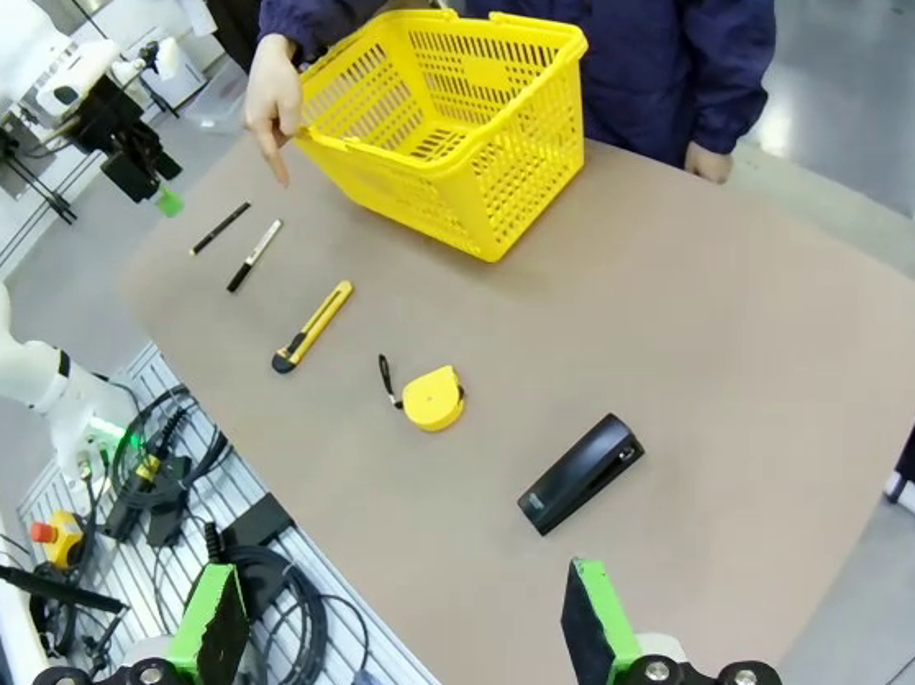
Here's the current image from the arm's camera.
**Question:** Sweeping the tape measure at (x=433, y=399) farther from the black stapler: fingers go on which side of the tape measure, left or right, in the camera view?
(A) right (B) left
**Answer:** A

**Question:** If the robot finishes with the black stapler and moves on to the tape measure, is its sideways motion in the image to the right or left?
(A) left (B) right
**Answer:** A

